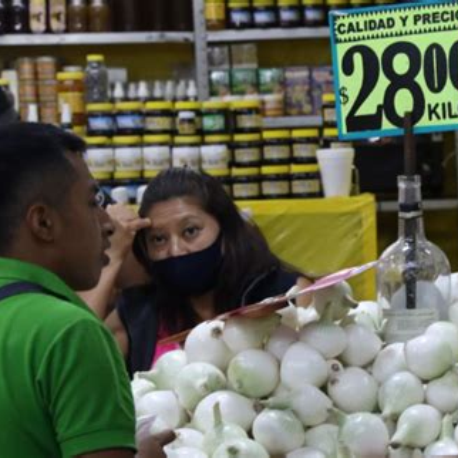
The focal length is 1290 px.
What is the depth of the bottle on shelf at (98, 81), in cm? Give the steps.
Endpoints: (95, 54), (97, 102)
Physical size ≈ 22.2 cm
Size in the image = √((97 − 95)² + (102 − 54)²) = 48 px
Distance from the camera = focal length × physical size / size in the image = 1290 × 22.2 / 48 = 596.6 cm
